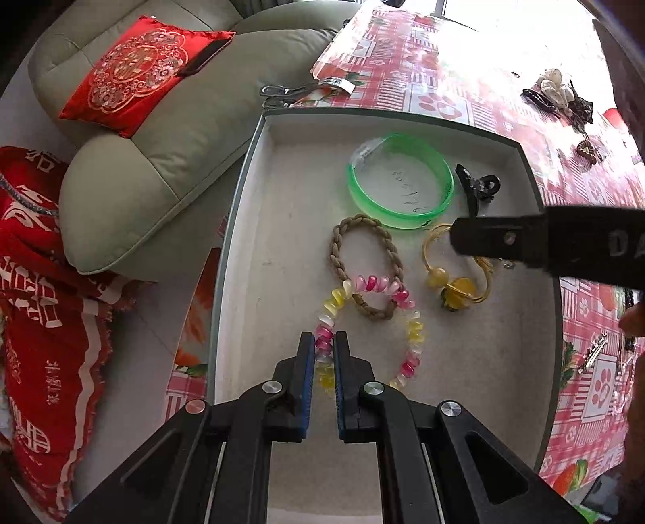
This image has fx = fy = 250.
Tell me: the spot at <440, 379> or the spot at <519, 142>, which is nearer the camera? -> The spot at <440, 379>.
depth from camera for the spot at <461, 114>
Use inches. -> 7 inches.
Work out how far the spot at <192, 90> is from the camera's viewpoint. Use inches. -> 14 inches.
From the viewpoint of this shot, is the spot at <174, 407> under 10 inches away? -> Yes.
